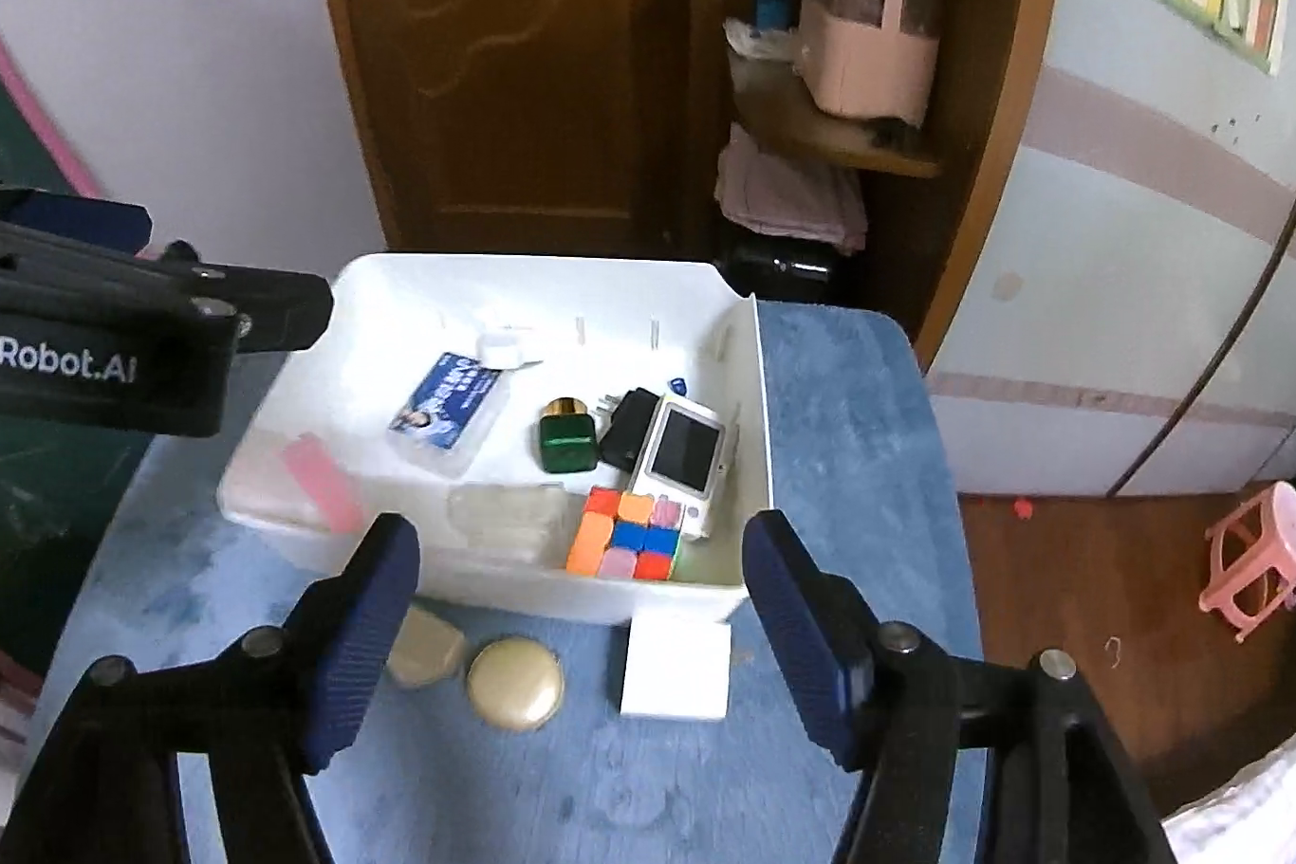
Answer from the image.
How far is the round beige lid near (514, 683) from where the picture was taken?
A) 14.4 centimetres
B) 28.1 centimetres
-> B) 28.1 centimetres
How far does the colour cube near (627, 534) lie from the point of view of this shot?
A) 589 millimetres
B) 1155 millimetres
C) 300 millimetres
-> C) 300 millimetres
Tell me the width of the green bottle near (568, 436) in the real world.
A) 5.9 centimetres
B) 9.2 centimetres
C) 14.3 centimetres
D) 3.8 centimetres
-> D) 3.8 centimetres
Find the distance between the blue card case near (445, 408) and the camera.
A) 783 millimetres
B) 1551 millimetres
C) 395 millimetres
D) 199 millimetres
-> C) 395 millimetres
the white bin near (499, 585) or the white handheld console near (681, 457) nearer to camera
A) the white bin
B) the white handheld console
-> A) the white bin
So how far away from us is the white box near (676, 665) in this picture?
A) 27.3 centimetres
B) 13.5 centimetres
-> A) 27.3 centimetres
